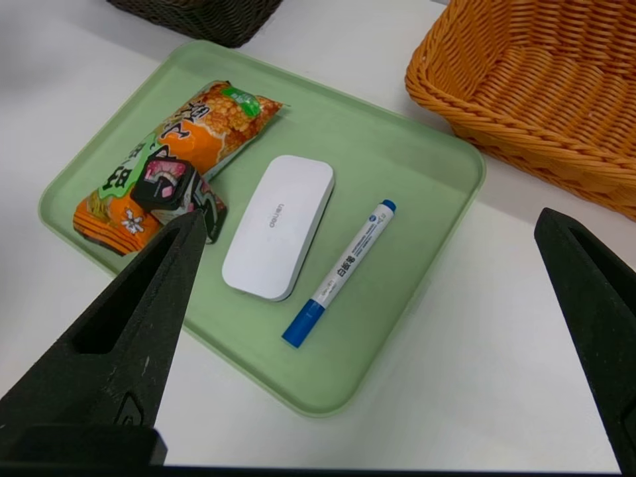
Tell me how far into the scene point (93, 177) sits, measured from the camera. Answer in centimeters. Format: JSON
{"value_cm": 46}
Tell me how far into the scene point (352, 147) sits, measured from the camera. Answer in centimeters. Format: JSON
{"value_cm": 41}
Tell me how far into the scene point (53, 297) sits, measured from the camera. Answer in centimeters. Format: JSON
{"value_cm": 41}
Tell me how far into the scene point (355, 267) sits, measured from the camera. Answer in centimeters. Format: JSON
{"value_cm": 36}
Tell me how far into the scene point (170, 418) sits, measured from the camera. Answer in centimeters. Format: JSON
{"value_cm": 34}
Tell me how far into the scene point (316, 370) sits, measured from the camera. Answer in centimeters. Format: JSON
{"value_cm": 33}
